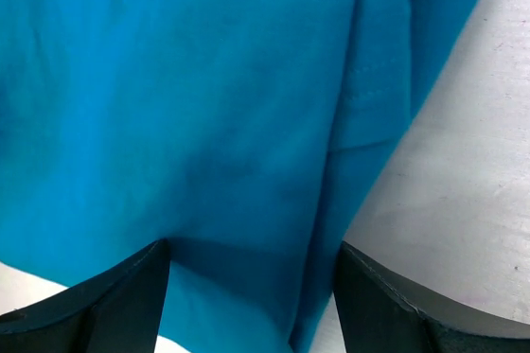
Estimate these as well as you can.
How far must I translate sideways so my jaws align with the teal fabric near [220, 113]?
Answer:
Left 9 millimeters
